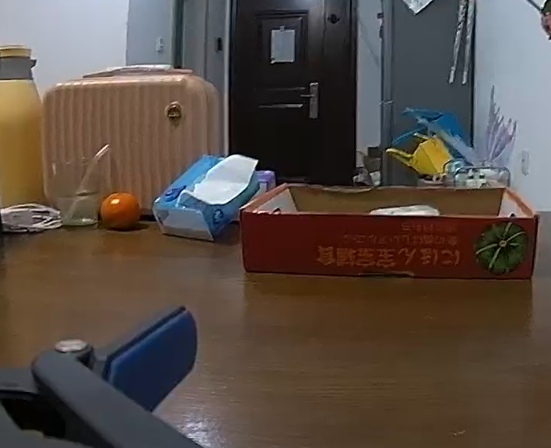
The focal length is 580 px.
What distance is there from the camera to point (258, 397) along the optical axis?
0.373 m

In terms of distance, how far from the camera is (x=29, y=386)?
88mm

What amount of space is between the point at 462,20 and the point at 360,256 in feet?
9.877

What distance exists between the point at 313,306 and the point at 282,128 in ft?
15.596

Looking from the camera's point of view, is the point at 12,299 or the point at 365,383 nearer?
the point at 365,383

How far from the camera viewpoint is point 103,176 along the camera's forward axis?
943 millimetres

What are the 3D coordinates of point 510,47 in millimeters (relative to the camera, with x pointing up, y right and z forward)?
(792, 1039, 2368)

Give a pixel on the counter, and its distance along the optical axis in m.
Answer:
(385, 338), 0.461 m

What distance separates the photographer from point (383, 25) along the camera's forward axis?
3.293 m

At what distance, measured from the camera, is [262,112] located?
520.4 centimetres

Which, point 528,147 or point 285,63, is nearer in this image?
point 528,147

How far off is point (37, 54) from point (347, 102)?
2848 millimetres

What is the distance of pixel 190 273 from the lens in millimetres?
661

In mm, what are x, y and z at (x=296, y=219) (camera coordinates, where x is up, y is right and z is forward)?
(5, 23, 629)

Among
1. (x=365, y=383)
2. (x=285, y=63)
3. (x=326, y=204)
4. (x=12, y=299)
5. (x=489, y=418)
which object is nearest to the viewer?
(x=489, y=418)

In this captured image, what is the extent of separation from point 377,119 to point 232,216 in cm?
442.0

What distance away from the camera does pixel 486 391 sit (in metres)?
0.358

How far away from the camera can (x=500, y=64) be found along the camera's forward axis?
2557 millimetres
